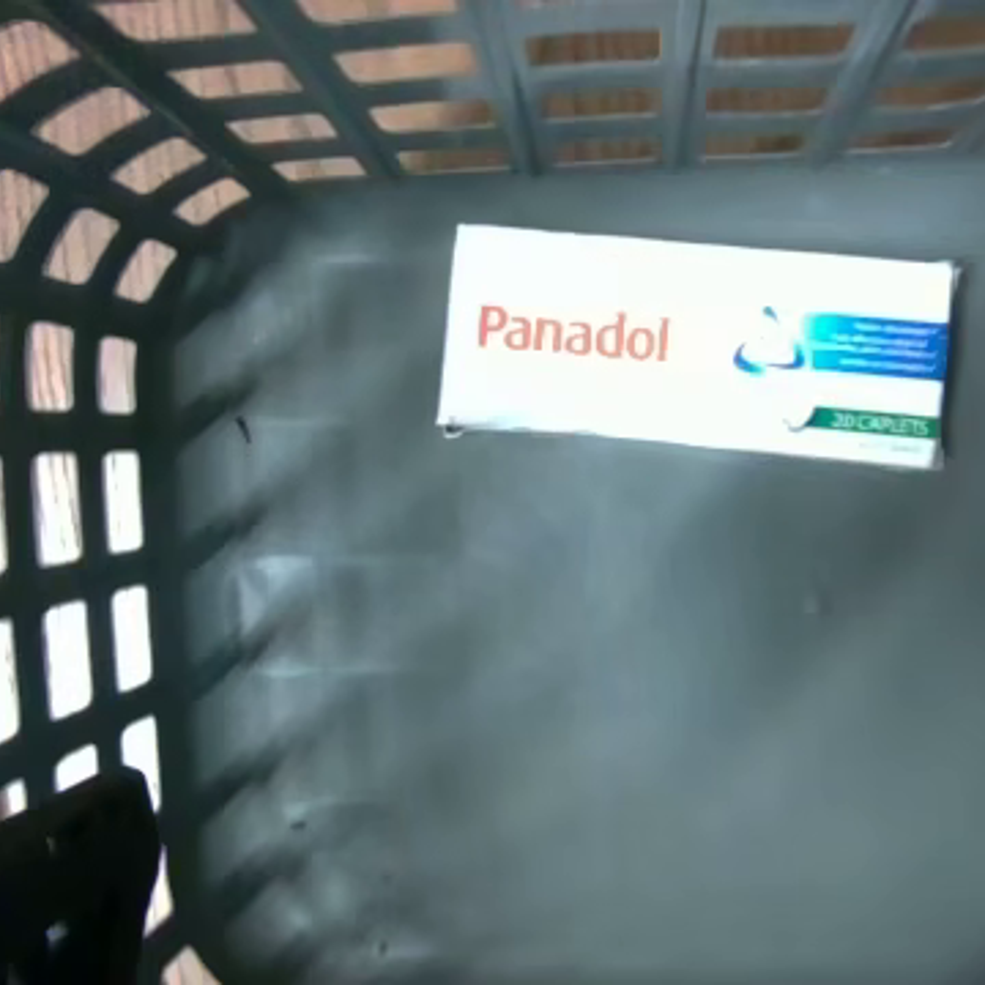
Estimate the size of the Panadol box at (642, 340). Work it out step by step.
Actual size ≈ 12.1 cm
Endpoints: (446, 324), (945, 367)
Size in the image = √((945 - 446)² + (367 - 324)²) = 501 px
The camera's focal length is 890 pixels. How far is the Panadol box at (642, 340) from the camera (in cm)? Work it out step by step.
Depth = focal length × actual size / size in the image = 890 × 12.1 / 501 = 21.5 cm
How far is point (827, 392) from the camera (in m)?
0.21
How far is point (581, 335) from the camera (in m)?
0.22
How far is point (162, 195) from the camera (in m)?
0.21
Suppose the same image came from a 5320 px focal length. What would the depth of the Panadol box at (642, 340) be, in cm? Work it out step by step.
Depth = focal length × actual size / size in the image = 5320 × 12.1 / 501 = 128.5 cm
